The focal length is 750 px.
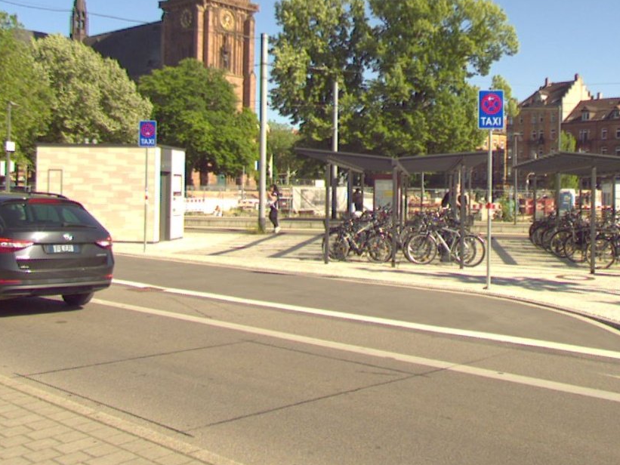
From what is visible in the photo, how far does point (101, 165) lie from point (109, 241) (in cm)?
1343

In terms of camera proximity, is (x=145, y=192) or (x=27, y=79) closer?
(x=145, y=192)

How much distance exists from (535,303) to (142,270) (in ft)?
26.8

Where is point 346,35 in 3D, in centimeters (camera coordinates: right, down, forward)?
(338, -1759, 6819)

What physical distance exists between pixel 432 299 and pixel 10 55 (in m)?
60.5

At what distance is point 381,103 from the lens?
62.3 meters

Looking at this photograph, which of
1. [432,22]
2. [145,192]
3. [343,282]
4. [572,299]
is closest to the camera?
[572,299]

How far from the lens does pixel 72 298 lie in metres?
10.1

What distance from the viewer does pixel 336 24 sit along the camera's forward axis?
66464 millimetres

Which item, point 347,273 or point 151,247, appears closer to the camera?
point 347,273

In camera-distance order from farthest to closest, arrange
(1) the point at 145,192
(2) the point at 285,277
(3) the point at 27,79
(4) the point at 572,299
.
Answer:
1. (3) the point at 27,79
2. (1) the point at 145,192
3. (2) the point at 285,277
4. (4) the point at 572,299

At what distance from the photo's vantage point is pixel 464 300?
11.0 meters

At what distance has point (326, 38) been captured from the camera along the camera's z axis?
2496 inches

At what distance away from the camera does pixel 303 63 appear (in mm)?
59275

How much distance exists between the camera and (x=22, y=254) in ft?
29.2

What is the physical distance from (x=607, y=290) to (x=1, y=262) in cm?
995

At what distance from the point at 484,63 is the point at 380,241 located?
4754 cm

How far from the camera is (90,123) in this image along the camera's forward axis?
7311 centimetres

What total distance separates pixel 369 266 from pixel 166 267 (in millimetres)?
4462

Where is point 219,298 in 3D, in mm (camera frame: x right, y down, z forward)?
(-1342, 951, 11474)

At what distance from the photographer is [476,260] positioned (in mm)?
16601

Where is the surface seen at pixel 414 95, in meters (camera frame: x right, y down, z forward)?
(8.76, -11.08, 61.87)

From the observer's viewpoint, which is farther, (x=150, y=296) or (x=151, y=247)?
(x=151, y=247)
